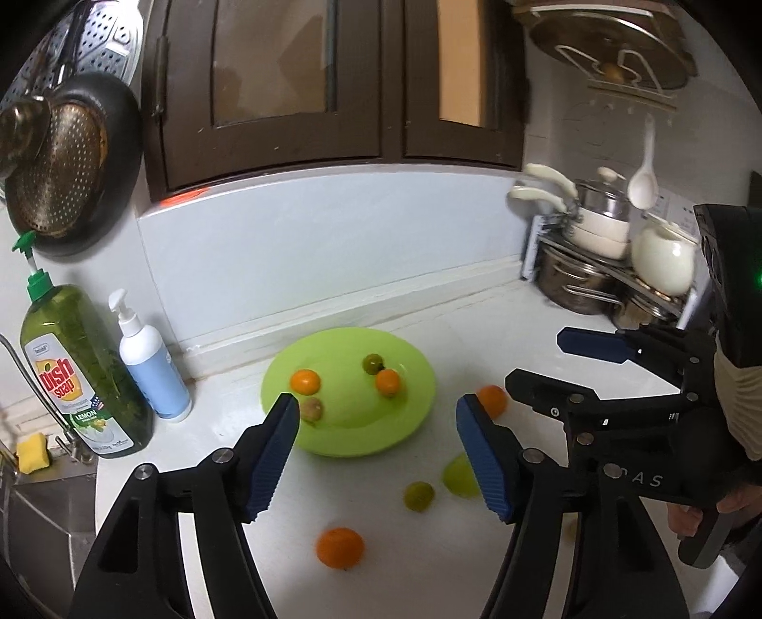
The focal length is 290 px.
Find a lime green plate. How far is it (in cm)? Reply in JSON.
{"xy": [414, 404], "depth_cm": 33.9}
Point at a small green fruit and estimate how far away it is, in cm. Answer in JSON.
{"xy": [418, 496], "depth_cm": 23.3}
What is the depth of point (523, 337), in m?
0.47
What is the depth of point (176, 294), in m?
0.32
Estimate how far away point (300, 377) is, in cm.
34.8
